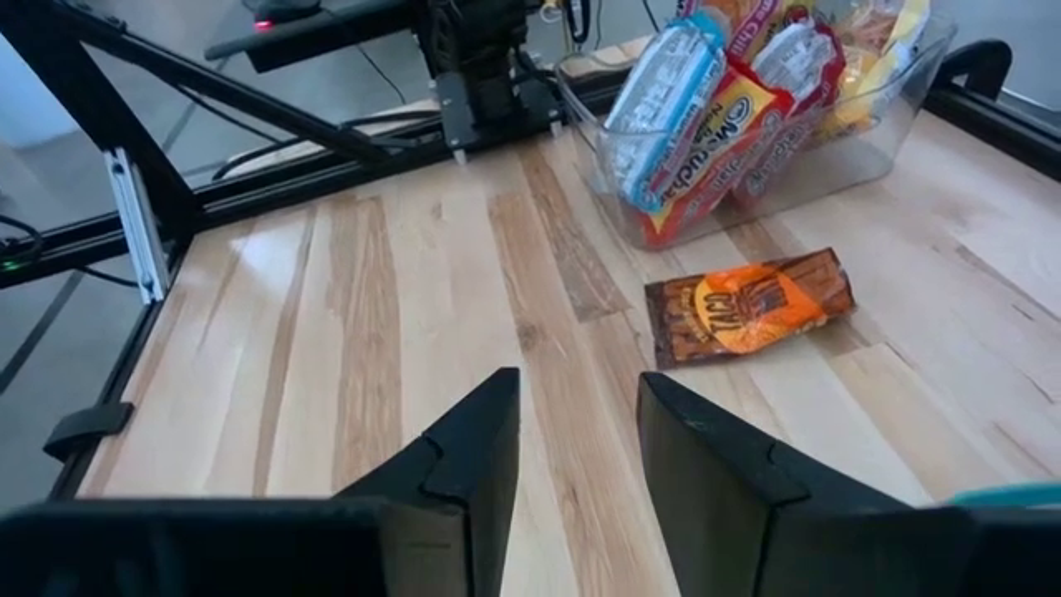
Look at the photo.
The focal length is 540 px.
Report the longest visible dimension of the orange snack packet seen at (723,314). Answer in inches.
It's about 4.7 in long.
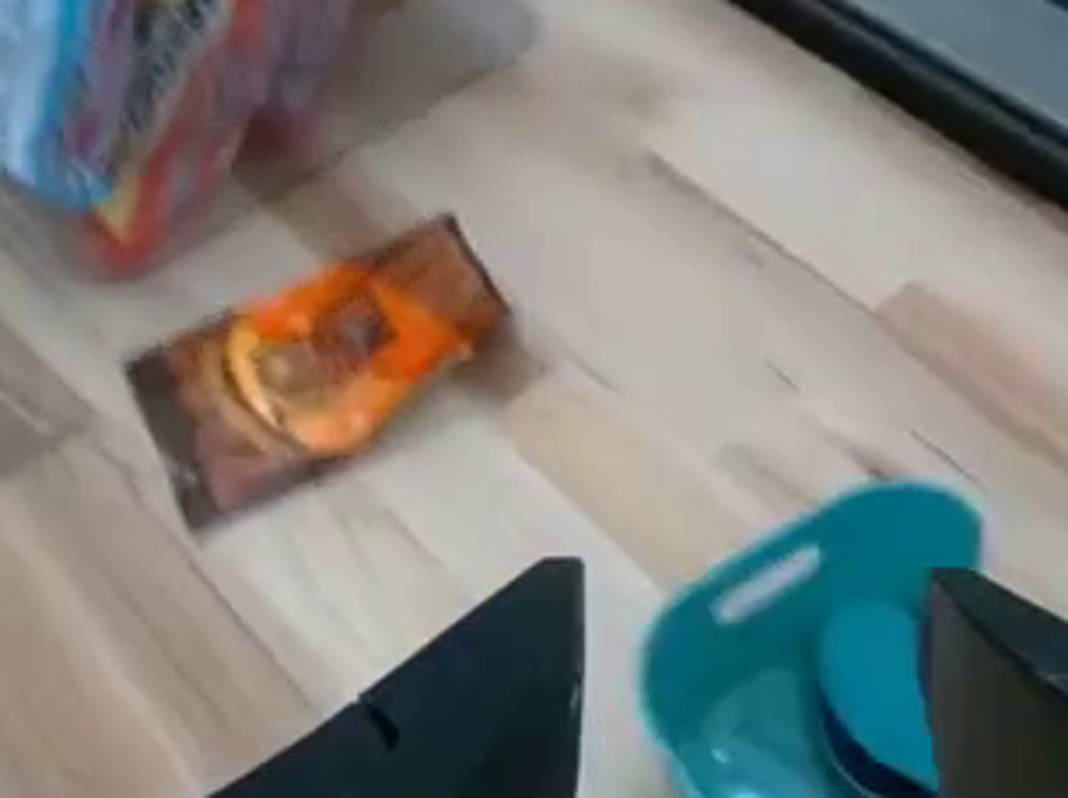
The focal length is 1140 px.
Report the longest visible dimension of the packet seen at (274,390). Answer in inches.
It's about 4.7 in long.
